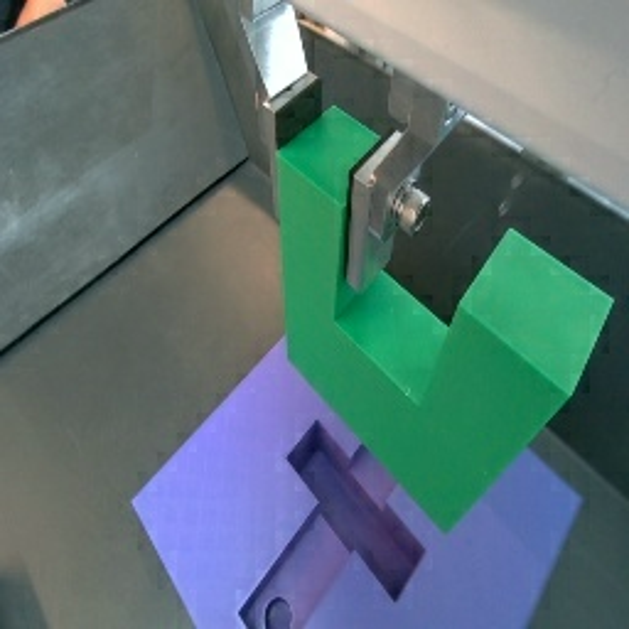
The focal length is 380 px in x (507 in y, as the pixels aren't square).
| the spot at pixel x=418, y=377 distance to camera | 14.4 cm |
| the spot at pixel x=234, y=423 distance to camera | 30.4 cm |
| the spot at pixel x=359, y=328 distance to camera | 15.6 cm |
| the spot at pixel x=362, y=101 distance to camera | 38.8 cm |
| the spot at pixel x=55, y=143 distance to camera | 42.6 cm |
